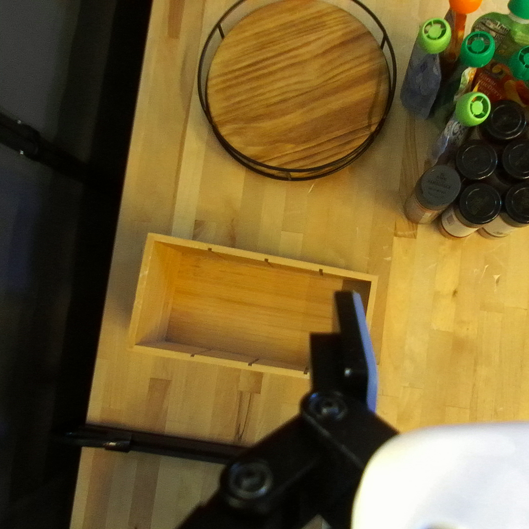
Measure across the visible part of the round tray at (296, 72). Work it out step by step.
Physical size ~ 25.1 cm
Edges: (197, 90), (395, 90)
Size in the image = 395 - 197 = 198 px
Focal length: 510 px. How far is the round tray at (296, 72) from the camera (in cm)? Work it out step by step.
Depth = focal length * physical size / size in the image = 510 * 25.1 / 198 = 64.7 cm
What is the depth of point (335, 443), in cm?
9.7
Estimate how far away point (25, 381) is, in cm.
74.5
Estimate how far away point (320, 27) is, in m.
0.645
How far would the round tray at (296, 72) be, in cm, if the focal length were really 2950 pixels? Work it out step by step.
Depth = focal length * physical size / size in the image = 2950 * 25.1 / 198 = 374.0 cm
